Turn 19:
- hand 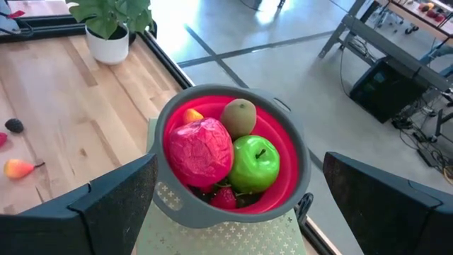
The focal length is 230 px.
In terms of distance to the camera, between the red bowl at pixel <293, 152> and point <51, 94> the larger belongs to point <51, 94>.
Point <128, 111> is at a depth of 20.8 inches.
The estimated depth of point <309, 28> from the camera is 130.0 inches.
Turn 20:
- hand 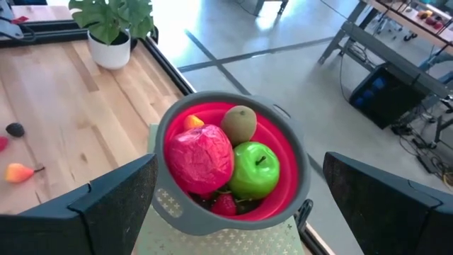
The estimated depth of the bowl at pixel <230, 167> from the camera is 10.0 inches.
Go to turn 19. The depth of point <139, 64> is 25.0 inches.
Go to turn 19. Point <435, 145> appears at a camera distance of 89.9 inches.
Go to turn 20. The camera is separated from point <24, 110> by 18.2 inches.
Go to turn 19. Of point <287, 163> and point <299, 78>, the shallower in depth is point <287, 163>.
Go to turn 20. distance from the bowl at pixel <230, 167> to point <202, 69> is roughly 76.4 inches
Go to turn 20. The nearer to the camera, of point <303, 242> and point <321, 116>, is point <303, 242>.
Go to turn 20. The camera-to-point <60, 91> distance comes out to 20.3 inches.
